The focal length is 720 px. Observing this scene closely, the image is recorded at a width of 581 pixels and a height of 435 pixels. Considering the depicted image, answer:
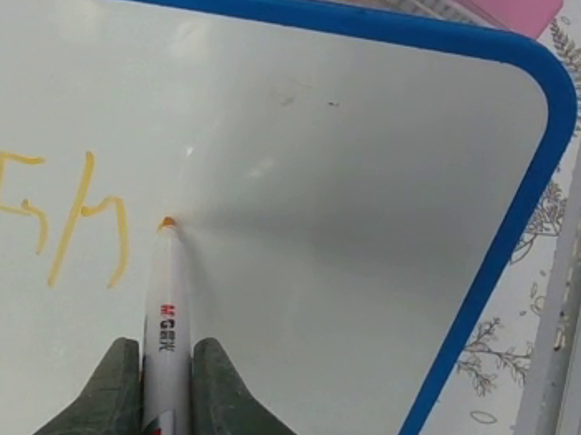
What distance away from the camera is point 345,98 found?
171mm

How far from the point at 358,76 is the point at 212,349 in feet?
0.23

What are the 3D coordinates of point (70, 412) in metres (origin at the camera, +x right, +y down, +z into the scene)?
(-0.032, 0.028, 0.098)

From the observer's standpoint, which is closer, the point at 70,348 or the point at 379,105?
the point at 379,105

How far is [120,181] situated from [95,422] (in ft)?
0.34

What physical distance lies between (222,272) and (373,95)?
6.5 cm

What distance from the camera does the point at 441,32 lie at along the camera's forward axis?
0.16 meters

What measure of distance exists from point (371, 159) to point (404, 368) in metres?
0.07

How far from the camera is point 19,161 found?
184 mm

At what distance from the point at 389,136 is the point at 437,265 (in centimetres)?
4.1

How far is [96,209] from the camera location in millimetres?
192

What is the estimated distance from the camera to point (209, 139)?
0.18 metres

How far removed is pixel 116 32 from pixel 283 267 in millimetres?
77

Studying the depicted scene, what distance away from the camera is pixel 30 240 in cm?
20.0

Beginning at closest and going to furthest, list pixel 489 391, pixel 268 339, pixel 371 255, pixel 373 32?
pixel 373 32
pixel 371 255
pixel 268 339
pixel 489 391

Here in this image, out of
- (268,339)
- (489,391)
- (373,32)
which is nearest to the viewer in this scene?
(373,32)

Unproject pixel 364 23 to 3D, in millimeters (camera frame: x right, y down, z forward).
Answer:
(15, -41, 161)

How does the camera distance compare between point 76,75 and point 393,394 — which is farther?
point 393,394

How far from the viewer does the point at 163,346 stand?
5.00 inches

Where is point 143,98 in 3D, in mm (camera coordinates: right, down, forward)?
(-36, -29, 172)

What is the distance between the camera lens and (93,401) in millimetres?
103

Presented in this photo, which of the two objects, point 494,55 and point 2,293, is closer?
point 494,55

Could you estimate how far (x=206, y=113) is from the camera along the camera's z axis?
174 mm
